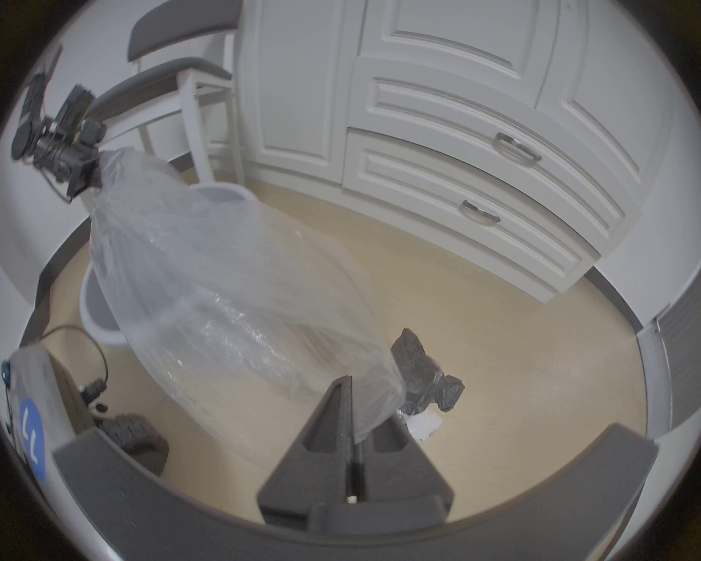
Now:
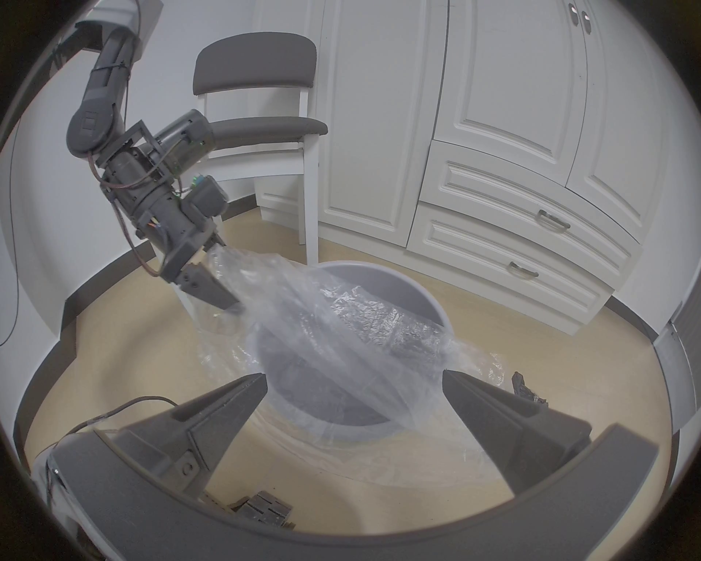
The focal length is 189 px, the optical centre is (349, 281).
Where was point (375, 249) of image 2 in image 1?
[313, 189]
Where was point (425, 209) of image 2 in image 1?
[356, 137]
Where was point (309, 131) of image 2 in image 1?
[180, 68]
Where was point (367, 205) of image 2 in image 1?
[298, 139]
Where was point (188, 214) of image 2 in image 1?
moved
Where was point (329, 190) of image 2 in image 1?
[262, 129]
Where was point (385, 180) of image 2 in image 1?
[313, 109]
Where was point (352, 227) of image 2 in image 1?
[287, 166]
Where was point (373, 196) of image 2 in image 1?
[303, 129]
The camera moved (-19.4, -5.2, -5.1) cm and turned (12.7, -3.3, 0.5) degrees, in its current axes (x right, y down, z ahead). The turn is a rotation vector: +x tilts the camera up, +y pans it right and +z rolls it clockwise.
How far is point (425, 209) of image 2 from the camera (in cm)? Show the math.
In image 1: (356, 137)
Lens distortion: too large to triangulate
Depth by eye ≈ 54.6 cm
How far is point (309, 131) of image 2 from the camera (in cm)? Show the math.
In image 1: (180, 68)
Lens distortion: too large to triangulate
Depth by eye ≈ 24.6 cm
